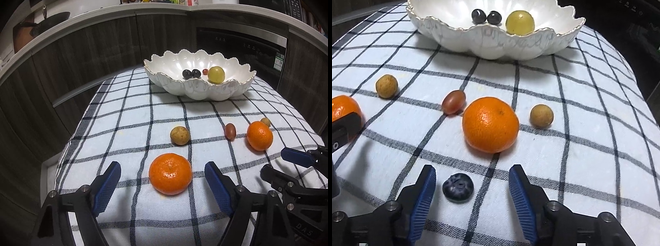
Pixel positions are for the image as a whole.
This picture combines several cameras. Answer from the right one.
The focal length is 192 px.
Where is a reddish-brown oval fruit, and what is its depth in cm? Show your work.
Location: (454, 101)
Edge pixels: (443, 112), (464, 92)
Size in the image = √((464 - 443)² + (112 - 92)²) = 29 px
Actual size ≈ 2.8 cm
Distance = focal length · actual size / size in the image = 192 · 2.8 / 29 = 18.5 cm
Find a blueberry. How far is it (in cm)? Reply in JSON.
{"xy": [458, 188], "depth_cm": 12.6}
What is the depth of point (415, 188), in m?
0.092
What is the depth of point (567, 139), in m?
0.170
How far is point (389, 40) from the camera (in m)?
0.285
